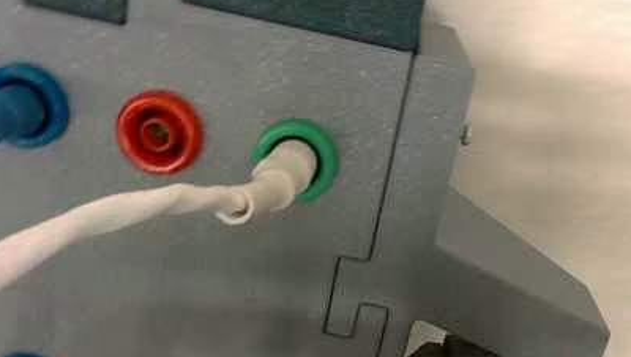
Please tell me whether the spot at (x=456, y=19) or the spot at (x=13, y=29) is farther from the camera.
Looks like the spot at (x=456, y=19).
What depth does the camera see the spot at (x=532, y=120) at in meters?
It's roughly 0.180 m from the lens.
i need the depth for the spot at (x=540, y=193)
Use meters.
Maybe 0.186 m.
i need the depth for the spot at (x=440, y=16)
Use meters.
Maybe 0.175 m.
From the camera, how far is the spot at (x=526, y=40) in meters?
The camera is 0.174 m from the spot at (x=526, y=40).
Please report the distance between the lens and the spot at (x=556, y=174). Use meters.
The depth is 0.183 m.
